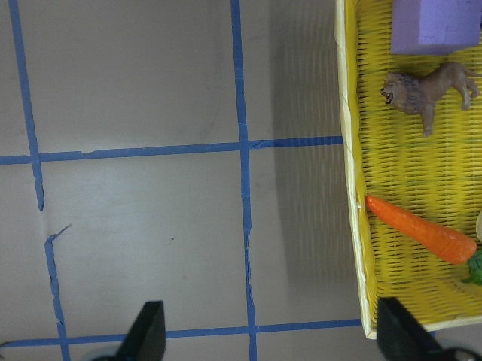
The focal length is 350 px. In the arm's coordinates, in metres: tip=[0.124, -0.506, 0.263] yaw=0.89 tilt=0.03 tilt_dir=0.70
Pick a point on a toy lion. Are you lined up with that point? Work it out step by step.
Toy lion: at (412, 94)
Spot straight below the gripper: (247, 206)
Error right in the picture ~ 0.172 m
Error up in the picture ~ 0.121 m
Picture right, in the arm's axes = (cos(yaw), sin(yaw)) = (cos(0.89), sin(0.89)) = (0.629, 0.777)
Picture up, in the arm's axes = (-sin(yaw), cos(yaw)) = (-0.777, 0.629)
Move = error right * picture right + error up * picture up = 0.172 * (0.629, 0.777) + 0.121 * (-0.777, 0.629) = (0.014, 0.210) m
Goal = tip + move = (0.124, -0.506) + (0.014, 0.210) = (0.138, -0.296) m
Length of the move = sqrt(0.014**2 + 0.210**2) = 0.210 m
Lined up (within 0.02 m)? 0.210 >= 0.02, so no
